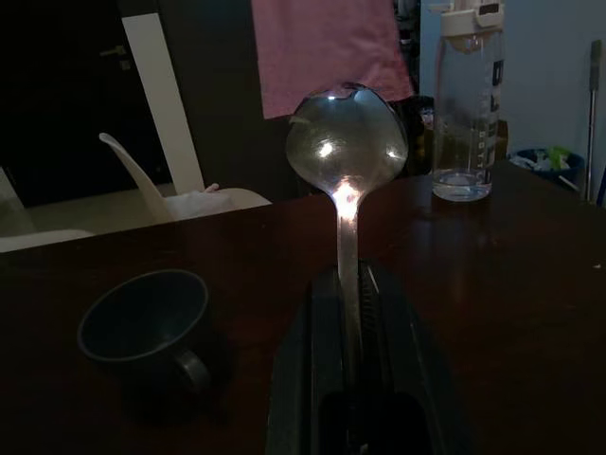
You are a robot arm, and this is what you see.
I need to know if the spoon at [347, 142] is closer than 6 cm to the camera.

no

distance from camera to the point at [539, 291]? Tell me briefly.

The point at [539, 291] has a depth from the camera of 0.326 m.

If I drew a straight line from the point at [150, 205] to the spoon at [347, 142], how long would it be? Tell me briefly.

The spoon at [347, 142] lies at a distance from the point at [150, 205] of about 0.964 m.

